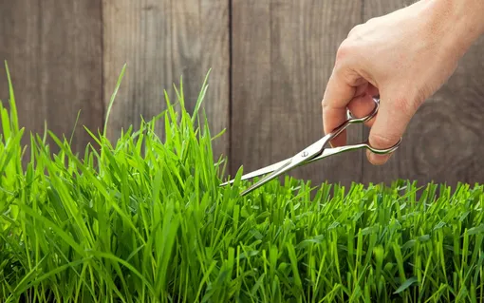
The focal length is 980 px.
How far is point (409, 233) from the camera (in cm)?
80.2
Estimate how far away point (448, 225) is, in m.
0.818
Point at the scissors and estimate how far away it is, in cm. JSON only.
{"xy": [315, 153], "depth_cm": 86.5}
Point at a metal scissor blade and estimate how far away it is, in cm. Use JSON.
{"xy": [291, 163], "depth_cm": 86.3}
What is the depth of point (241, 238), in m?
0.787
